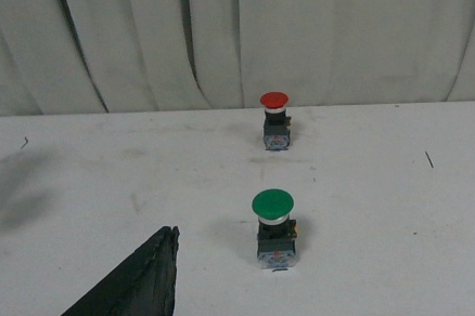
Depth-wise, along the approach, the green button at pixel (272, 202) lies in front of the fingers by 23.2 centimeters.
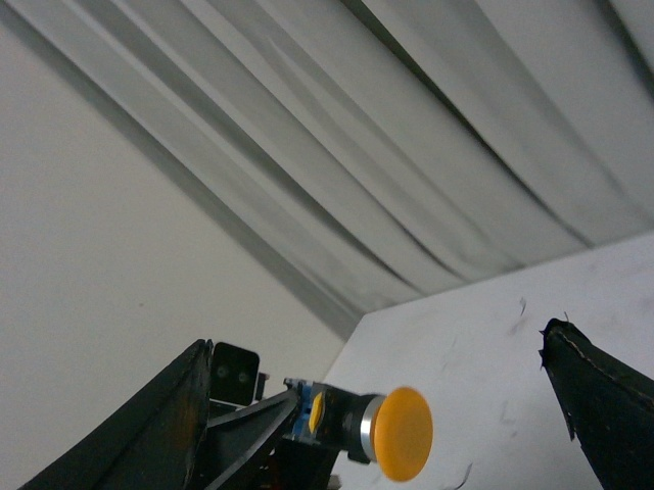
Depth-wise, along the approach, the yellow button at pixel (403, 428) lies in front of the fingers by 3.7 centimeters.
